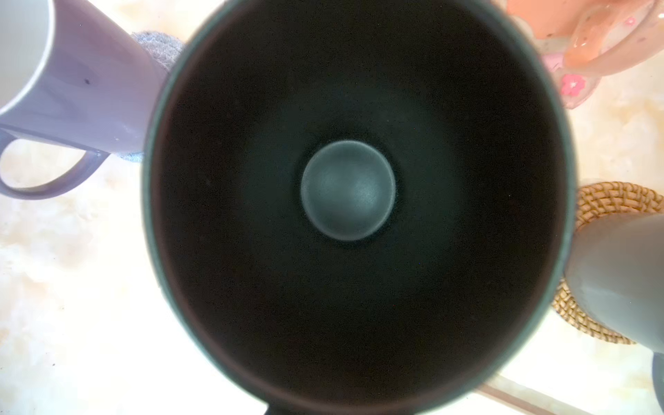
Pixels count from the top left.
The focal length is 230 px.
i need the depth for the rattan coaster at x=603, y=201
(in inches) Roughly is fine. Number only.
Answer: 7
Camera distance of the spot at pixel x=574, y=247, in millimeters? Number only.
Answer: 168
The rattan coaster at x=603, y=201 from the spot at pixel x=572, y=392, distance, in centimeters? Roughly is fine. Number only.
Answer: 13
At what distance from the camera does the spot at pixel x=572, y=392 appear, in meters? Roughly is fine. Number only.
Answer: 0.17
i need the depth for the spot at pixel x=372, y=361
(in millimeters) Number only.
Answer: 66
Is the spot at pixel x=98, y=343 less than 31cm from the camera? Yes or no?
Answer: Yes.
